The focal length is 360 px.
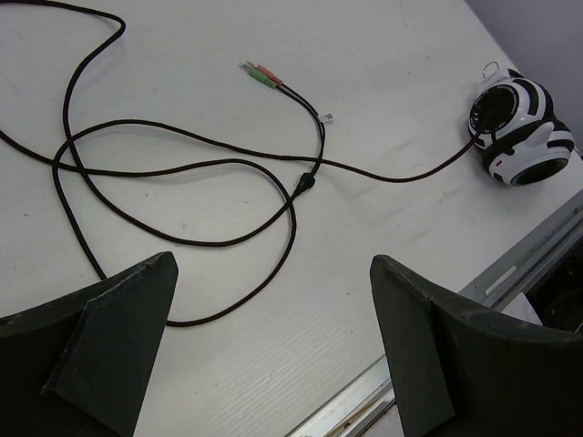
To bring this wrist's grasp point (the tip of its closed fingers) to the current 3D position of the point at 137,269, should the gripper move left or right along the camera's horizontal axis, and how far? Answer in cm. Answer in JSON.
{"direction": "left", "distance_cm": 4.5}

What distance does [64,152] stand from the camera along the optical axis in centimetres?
31.8

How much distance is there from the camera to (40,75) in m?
0.334

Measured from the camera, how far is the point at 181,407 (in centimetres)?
28.3

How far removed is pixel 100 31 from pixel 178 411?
379 mm

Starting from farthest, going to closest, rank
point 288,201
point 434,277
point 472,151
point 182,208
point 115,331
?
point 472,151
point 434,277
point 288,201
point 182,208
point 115,331

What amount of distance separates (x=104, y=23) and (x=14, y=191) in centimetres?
20.6

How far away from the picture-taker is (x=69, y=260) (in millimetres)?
290

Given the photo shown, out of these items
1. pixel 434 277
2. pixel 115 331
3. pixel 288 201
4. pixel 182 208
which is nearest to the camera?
pixel 115 331

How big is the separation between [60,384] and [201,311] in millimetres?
242

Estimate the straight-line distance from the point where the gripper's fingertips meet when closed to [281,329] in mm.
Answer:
200

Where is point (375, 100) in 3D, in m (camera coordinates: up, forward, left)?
(0.163, 0.478, -0.122)

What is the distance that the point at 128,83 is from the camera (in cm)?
36.2

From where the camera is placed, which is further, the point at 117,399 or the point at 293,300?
the point at 293,300

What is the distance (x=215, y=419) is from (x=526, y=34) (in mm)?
797

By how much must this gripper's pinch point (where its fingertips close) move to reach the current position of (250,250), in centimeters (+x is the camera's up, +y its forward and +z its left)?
(-1.1, 19.7, 2.8)

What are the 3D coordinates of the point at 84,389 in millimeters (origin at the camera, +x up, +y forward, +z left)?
(-40, 84, 48)

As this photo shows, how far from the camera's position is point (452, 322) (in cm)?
7.7

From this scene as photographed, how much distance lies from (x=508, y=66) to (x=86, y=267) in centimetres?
72.6

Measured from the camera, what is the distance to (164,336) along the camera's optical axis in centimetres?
29.6

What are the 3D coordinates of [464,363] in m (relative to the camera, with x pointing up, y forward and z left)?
(-0.028, 0.071, -0.036)

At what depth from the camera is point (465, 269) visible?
1.421 ft

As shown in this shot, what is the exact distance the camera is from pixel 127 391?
0.351ft

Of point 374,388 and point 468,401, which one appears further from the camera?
point 374,388

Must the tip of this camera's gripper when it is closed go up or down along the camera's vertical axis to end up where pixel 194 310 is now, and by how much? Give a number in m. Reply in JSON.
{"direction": "down", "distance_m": 0.061}

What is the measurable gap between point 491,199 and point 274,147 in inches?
12.43

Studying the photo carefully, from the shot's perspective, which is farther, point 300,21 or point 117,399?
point 300,21
